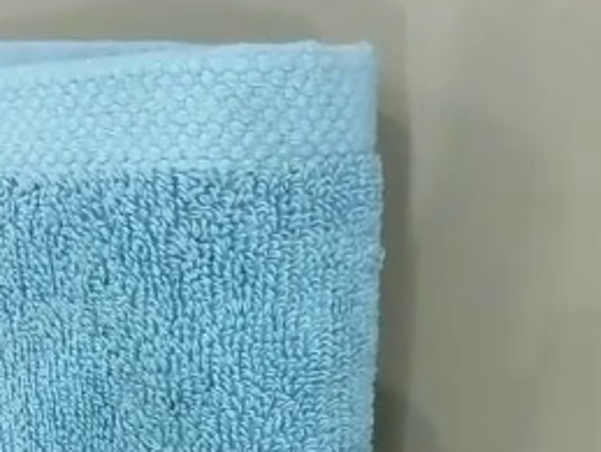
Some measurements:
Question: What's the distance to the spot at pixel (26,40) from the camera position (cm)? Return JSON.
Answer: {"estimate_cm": 16.5}

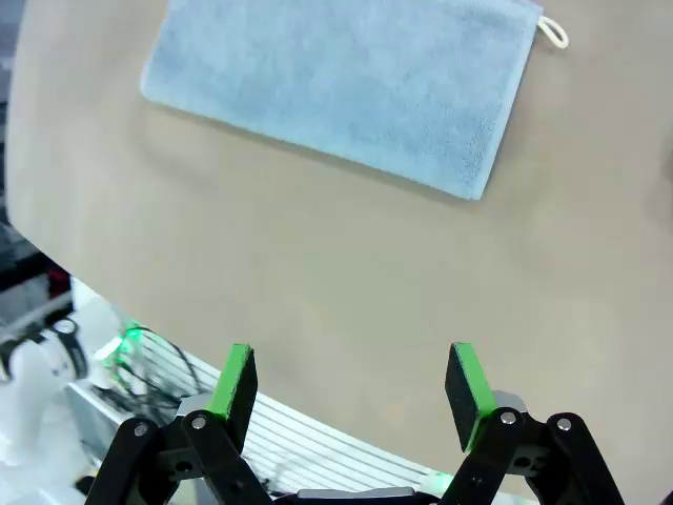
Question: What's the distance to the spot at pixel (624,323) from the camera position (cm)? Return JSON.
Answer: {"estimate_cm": 26.5}

